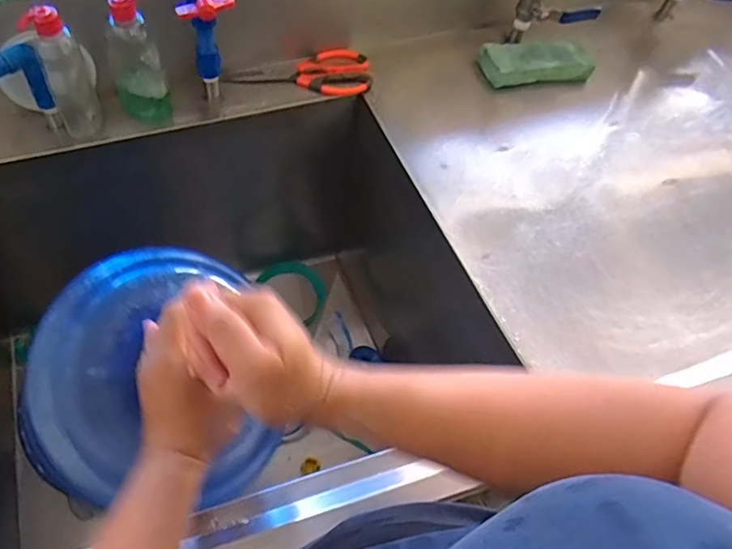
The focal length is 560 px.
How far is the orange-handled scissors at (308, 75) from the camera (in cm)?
75.4
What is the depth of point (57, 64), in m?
0.613
